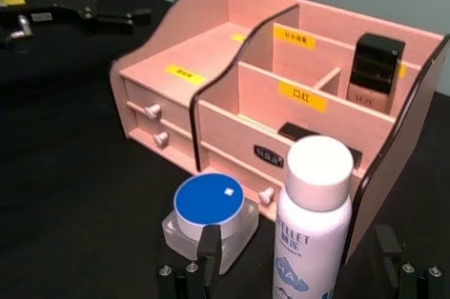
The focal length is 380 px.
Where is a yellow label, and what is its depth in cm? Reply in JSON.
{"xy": [296, 92], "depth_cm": 33.6}
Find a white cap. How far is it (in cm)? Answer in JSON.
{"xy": [318, 161], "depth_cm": 19.5}
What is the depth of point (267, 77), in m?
0.347
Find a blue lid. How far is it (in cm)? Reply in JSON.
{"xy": [209, 197], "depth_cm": 28.9}
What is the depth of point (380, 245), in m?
0.149
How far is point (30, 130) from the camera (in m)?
0.427
